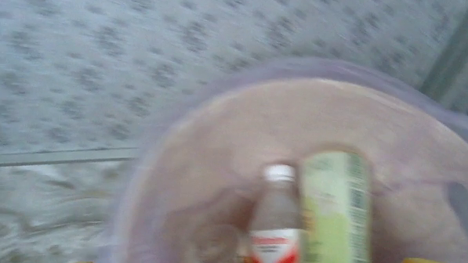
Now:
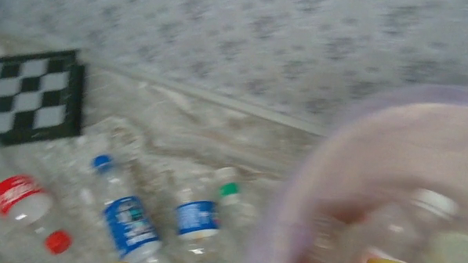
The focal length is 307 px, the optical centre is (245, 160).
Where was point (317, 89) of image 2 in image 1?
hidden
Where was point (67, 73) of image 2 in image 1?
out of view
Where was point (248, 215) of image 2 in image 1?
hidden
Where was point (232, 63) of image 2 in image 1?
[83, 119]
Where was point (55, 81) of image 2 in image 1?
out of view
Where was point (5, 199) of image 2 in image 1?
out of view
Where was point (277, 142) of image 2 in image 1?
hidden
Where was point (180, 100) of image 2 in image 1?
[50, 171]
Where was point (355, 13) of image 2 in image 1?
[158, 43]
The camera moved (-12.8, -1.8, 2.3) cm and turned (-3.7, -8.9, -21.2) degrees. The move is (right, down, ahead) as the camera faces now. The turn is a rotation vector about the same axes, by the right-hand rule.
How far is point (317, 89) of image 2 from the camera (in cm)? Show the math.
Match in image 1: hidden, so can't triangulate
Depth by eye ≈ 52.7 cm
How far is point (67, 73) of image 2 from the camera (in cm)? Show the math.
Match in image 1: out of view, so can't triangulate
Depth by eye ≈ 56.2 cm
